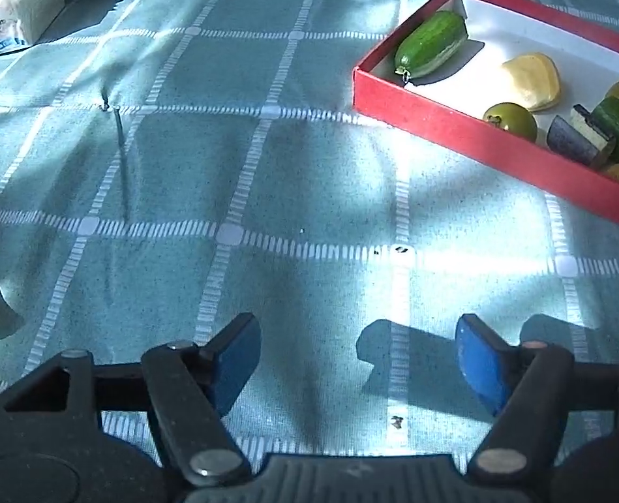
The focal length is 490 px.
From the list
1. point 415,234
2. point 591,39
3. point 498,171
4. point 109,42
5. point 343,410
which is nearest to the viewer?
point 343,410

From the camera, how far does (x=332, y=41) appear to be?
35.9 centimetres

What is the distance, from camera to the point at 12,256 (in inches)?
9.80

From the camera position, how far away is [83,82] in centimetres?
34.2

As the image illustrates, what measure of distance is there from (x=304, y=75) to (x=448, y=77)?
105 mm

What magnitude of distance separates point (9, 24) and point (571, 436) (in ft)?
1.727

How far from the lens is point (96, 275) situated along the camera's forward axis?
243 millimetres

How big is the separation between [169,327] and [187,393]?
0.143 metres

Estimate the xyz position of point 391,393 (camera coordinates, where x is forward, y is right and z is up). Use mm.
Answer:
(203, 34, -62)

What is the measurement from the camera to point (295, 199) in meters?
0.269

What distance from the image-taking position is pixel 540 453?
6.1cm

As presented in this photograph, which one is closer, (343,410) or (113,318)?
(343,410)

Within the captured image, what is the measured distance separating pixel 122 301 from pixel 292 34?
25.6cm

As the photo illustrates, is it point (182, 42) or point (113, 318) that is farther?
point (182, 42)

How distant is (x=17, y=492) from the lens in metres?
0.052

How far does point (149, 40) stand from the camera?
374 mm

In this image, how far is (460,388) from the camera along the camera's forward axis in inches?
7.96

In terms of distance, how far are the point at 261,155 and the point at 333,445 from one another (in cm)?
17.1

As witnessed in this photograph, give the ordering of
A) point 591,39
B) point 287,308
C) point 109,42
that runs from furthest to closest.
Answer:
point 109,42, point 591,39, point 287,308

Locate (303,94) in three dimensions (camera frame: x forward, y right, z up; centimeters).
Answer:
(31.8, -0.5, 10.5)

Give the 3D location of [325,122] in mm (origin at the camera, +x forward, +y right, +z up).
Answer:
(302, 10, 81)

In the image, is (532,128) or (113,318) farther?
(532,128)

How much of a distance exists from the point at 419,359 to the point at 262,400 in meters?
0.072
